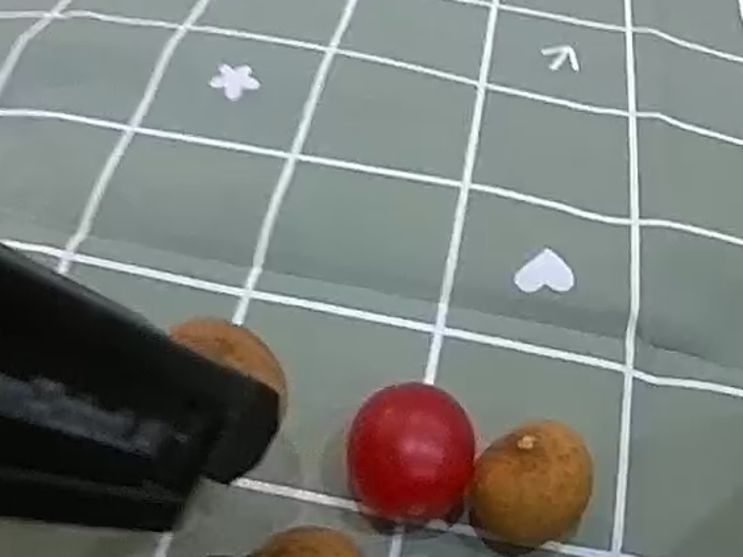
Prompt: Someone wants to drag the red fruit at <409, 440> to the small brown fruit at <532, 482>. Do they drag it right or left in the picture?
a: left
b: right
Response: b: right

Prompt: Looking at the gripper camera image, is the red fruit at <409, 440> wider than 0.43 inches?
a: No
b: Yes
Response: b: Yes

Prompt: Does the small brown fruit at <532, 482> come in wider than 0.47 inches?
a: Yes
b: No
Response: a: Yes

